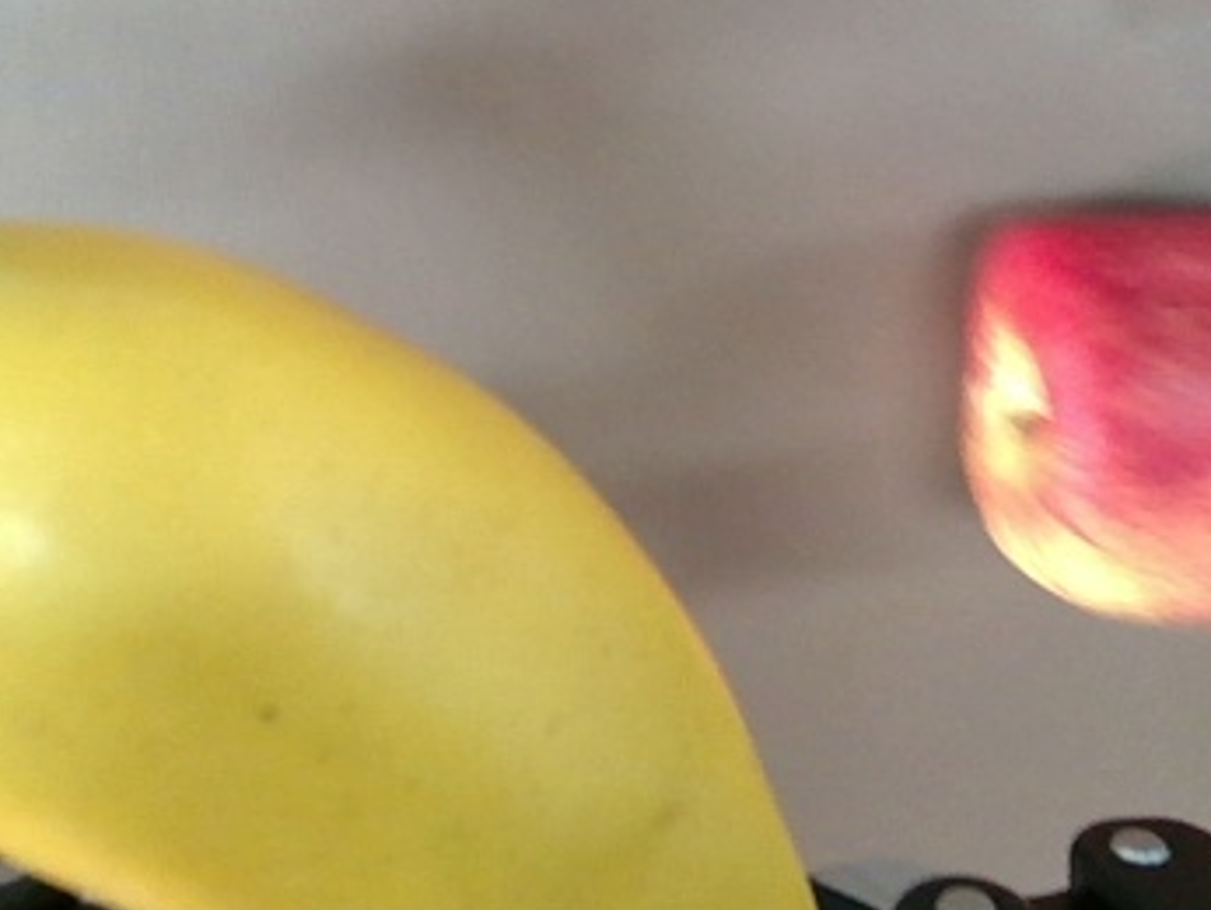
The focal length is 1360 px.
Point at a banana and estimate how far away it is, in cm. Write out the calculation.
Position in the image: (82, 537)
Opposite edges: (50, 877), (356, 318)
Apparent size = √((356 - 50)² + (877 - 318)²) = 637 px
Physical size ≈ 3.8 cm
Depth = focal length × physical size / apparent size = 1360 × 3.8 / 637 = 8.1 cm
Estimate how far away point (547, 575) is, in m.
0.084
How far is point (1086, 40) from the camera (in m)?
0.231
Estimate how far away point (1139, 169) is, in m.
0.239
